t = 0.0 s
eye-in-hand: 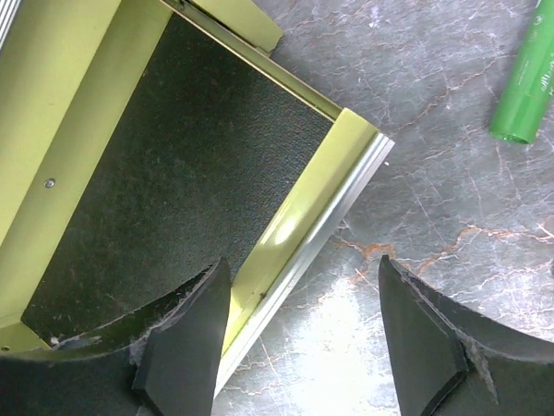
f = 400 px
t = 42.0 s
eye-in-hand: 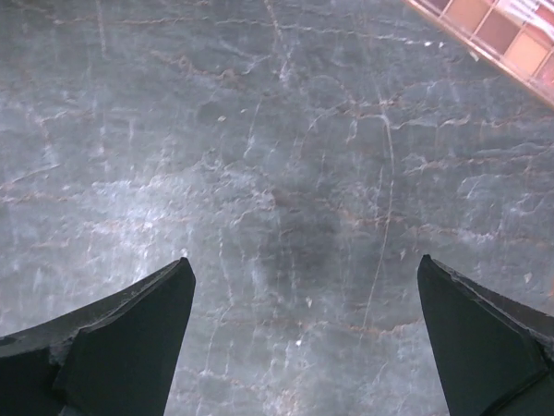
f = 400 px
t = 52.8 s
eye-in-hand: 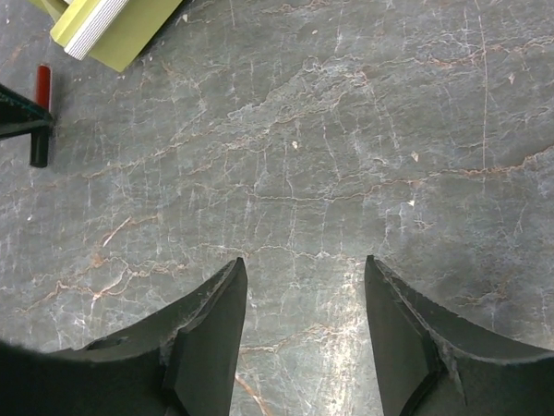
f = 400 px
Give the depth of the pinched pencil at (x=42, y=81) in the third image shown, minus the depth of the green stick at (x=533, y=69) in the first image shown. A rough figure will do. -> 20 cm.
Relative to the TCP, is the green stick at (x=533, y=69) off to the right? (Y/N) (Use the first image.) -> Y.
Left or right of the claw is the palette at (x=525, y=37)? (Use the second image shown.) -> Right.
